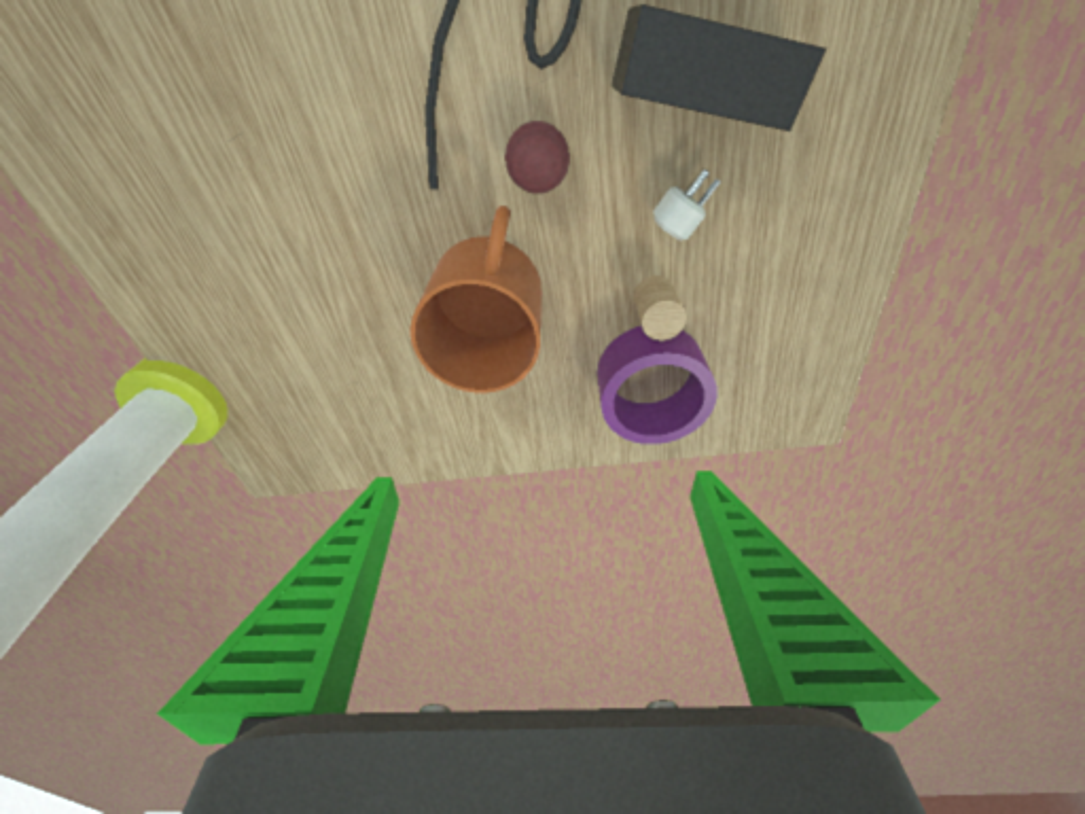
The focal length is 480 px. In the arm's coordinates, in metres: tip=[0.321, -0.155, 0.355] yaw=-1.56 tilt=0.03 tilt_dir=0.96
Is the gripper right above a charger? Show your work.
Charger: at (683, 208)
Going straight down, the gripper lands at: (548, 204)
Offset right in the picture ≈ 0.091 m
Offset up in the picture ≈ 0.005 m
Picture right, in the arm's axes = (cos(yaw), sin(yaw)) = (cos(-1.56), sin(-1.56)) = (0.011, -1.000)
Picture up, in the arm's axes = (-sin(yaw), cos(yaw)) = (1.000, 0.011)
Move = offset right × picture right + offset up × picture up = 0.091 × (0.011, -1.000) + 0.005 × (1.000, 0.011) = (0.006, -0.091) m
Goal = tip + move = (0.321, -0.155) + (0.006, -0.091) = (0.327, -0.246) m
Length of the move = √(0.006² + (-0.091)²) = 0.091 m
Lined up (within 0.02 m)? 0.091 ≥ 0.02, so no
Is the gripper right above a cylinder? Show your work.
Cylinder: at (660, 308)
Going straight down, the gripper lands at: (548, 204)
Offset right in the picture ≈ 0.082 m
Offset up in the picture ≈ -0.062 m
Picture right, in the arm's axes = (cos(yaw), sin(yaw)) = (cos(-1.56), sin(-1.56)) = (0.011, -1.000)
Picture up, in the arm's axes = (-sin(yaw), cos(yaw)) = (1.000, 0.011)
Move = offset right × picture right + offset up × picture up = 0.082 × (0.011, -1.000) + (-0.062) × (1.000, 0.011) = (-0.061, -0.083) m
Goal = tip + move = (0.321, -0.155) + (-0.061, -0.083) = (0.260, -0.238) m
Length of the move = √((-0.061)² + (-0.083)²) = 0.103 m
Lined up (within 0.02 m)? 0.103 ≥ 0.02, so no
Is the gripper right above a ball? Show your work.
Ball: at (537, 157)
Going straight down, the gripper lands at: (548, 204)
Offset right in the picture ≈ -0.007 m
Offset up in the picture ≈ 0.039 m
Picture right, in the arm's axes = (cos(yaw), sin(yaw)) = (cos(-1.56), sin(-1.56)) = (0.011, -1.000)
Picture up, in the arm's axes = (-sin(yaw), cos(yaw)) = (1.000, 0.011)
Move = offset right × picture right + offset up × picture up = -0.007 × (0.011, -1.000) + 0.039 × (1.000, 0.011) = (0.039, 0.007) m
Goal = tip + move = (0.321, -0.155) + (0.039, 0.007) = (0.360, -0.148) m
Length of the move = √(0.039² + 0.007²) = 0.040 m
Lined up (within 0.02 m)? 0.040 ≥ 0.02, so no
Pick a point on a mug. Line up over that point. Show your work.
Mug: at (477, 319)
Going straight down, the gripper lands at: (548, 204)
Offset right in the picture ≈ -0.060 m
Offset up in the picture ≈ -0.091 m
Picture right, in the arm's axes = (cos(yaw), sin(yaw)) = (cos(-1.56), sin(-1.56)) = (0.011, -1.000)
Picture up, in the arm's axes = (-sin(yaw), cos(yaw)) = (1.000, 0.011)
Move = offset right × picture right + offset up × picture up = -0.060 × (0.011, -1.000) + (-0.091) × (1.000, 0.011) = (-0.092, 0.059) m
Goal = tip + move = (0.321, -0.155) + (-0.092, 0.059) = (0.229, -0.096) m
Length of the move = √((-0.092)² + 0.059²) = 0.109 m
Lined up before the move (within 0.02 m)? 0.109 ≥ 0.02, so no
